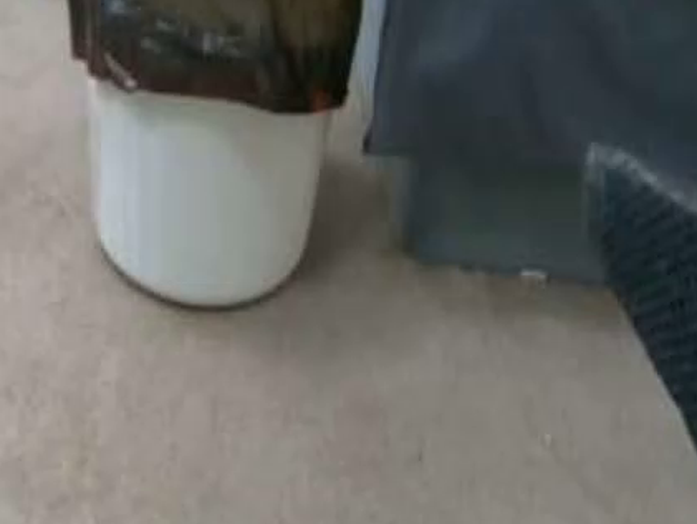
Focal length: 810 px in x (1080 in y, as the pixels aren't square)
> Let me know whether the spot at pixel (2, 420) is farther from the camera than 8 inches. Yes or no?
Yes
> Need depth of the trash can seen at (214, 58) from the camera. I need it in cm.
Depth: 55.2 centimetres.
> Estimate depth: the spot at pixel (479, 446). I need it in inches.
It's roughly 24.4 inches from the lens.
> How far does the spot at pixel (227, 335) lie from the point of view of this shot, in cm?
Roughly 64.6 centimetres.
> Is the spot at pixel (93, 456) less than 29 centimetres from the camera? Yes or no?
No
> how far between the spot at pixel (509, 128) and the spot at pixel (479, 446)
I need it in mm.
Roughly 191 millimetres in a straight line.
